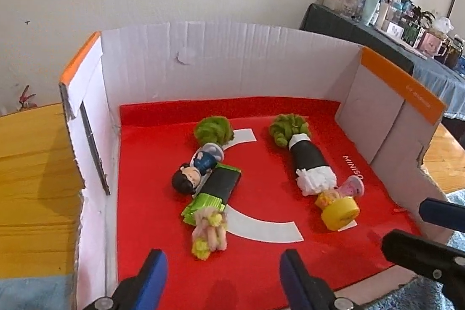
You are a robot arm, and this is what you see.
Would tapping the cardboard box located at (387, 114) from the right move it closer to the middle of the image?
Answer: yes
If this photo were printed on thin paper, held up to a light and viewed from the back, on which side would the cardboard box located at (387, 114) be: right or left?
Answer: left
Suppose the photo is turned upside down. Does the dark-haired doll located at (188, 177) end up nearer the top than the green fuzzy ball located at (214, 129)?
Answer: yes
